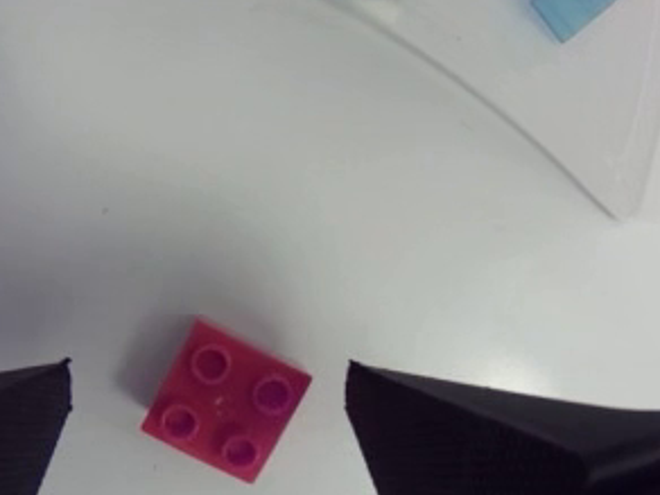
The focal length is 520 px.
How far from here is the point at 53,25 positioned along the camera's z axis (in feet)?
0.437

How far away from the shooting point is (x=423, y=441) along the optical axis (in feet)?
0.263

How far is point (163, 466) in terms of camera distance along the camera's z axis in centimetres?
13.0

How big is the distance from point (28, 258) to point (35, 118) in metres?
0.042

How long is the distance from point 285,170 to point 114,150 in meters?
0.049

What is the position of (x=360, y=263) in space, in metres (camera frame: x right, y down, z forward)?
(0.009, 0.004, 0.145)

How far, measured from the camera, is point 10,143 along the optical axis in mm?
128

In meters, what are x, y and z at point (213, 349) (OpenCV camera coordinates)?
(-0.027, 0.024, 0.117)

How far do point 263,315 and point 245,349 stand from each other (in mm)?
21

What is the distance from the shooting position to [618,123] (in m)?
0.168

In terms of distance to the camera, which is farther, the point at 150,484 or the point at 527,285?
the point at 527,285

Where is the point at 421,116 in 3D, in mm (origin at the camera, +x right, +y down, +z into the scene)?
(29, -39, 152)

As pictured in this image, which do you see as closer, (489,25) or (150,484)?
(150,484)

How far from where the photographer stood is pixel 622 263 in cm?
16.4

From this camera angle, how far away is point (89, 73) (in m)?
0.134

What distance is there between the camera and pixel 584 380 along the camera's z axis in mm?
157

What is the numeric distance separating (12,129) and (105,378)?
0.260 ft

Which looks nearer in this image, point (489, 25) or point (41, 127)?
point (41, 127)

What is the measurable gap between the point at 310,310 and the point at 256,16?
0.293 feet

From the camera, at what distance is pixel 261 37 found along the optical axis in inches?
5.71

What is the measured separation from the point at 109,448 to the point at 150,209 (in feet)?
0.228
